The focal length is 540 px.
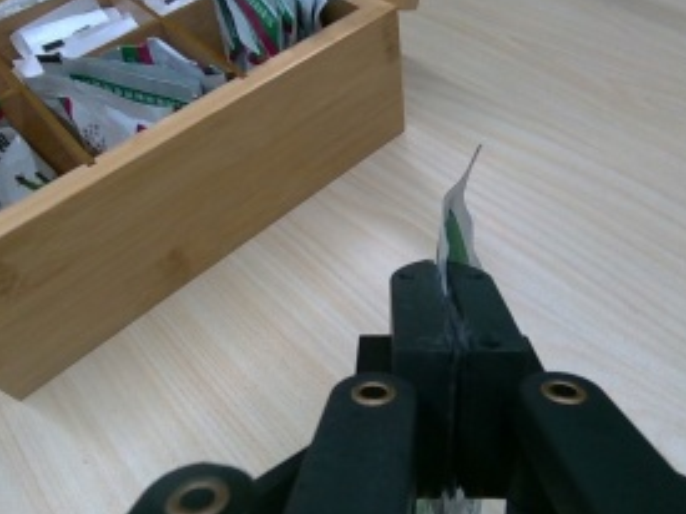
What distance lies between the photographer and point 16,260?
0.661 feet

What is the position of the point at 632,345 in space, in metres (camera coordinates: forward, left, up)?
(0.214, -0.120, -0.037)

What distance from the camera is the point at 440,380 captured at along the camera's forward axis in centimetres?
7.8

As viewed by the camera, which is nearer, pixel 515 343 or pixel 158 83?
pixel 515 343

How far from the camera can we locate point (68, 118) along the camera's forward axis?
0.258 meters

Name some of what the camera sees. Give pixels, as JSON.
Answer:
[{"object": "single tea packet", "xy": [460, 228]}]

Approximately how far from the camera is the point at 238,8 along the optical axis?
245 mm

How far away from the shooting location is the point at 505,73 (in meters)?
0.333

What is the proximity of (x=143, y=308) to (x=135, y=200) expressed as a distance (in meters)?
0.057

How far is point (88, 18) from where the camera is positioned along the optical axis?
305 millimetres

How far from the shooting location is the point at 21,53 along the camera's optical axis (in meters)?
0.295

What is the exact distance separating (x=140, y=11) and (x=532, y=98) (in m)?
0.217

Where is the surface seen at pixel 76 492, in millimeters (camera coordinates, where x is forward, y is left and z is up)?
(210, 100, -89)

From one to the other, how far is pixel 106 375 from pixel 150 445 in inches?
1.62

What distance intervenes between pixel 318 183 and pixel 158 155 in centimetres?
9.2

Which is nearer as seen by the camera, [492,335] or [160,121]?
[492,335]

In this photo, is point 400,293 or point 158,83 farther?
point 158,83

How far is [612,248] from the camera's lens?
0.244 m
